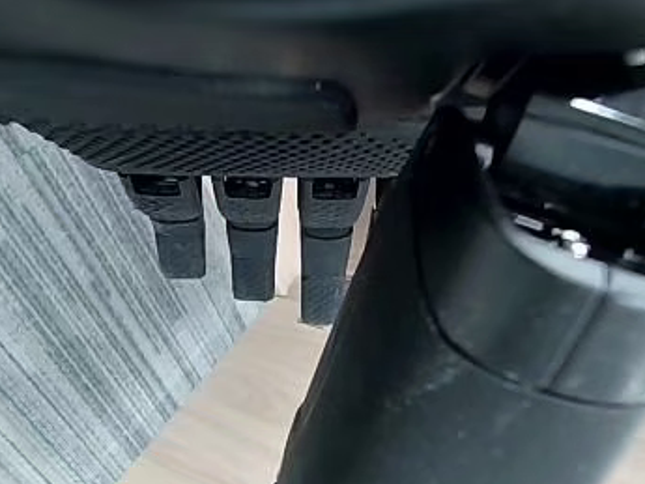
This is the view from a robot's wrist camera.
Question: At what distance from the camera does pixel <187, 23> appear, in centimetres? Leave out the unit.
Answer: 5.2

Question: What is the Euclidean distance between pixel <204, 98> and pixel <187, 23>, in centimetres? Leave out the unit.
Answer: 1.0

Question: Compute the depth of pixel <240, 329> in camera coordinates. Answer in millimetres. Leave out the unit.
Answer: 777

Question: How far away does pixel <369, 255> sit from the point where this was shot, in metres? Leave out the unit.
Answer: 0.067

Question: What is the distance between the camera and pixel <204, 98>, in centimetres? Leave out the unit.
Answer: 6.1

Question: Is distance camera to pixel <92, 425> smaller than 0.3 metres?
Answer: no

